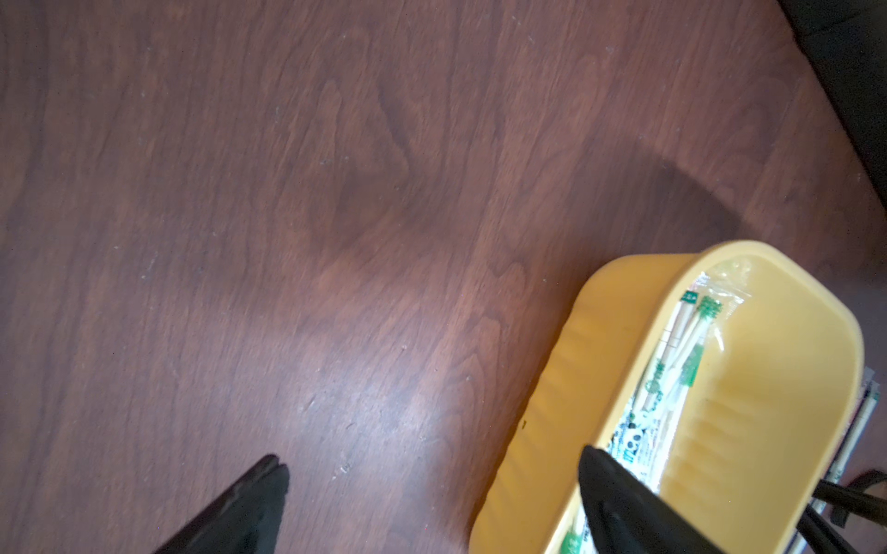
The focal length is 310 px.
can u tell if the yellow tray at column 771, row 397 is left or right of gripper Answer: Pretty sure it's right.
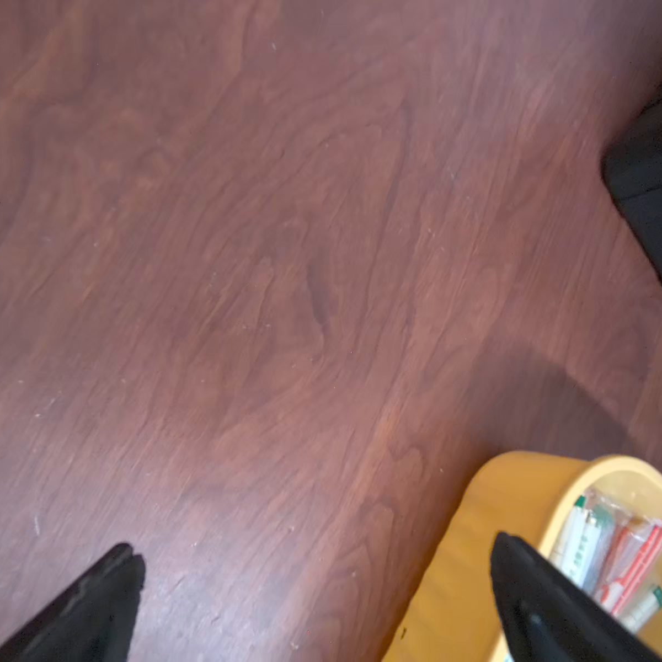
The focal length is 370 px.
can u tell if the yellow tray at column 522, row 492 is left or right of gripper Answer: Pretty sure it's right.
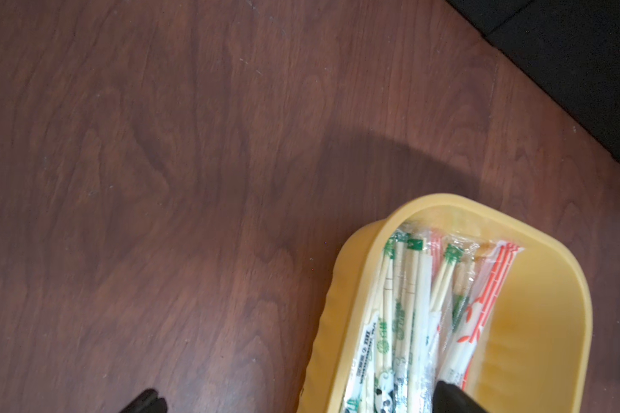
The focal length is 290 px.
can u tell if the yellow tray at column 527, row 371 is left or right of gripper Answer: Pretty sure it's right.
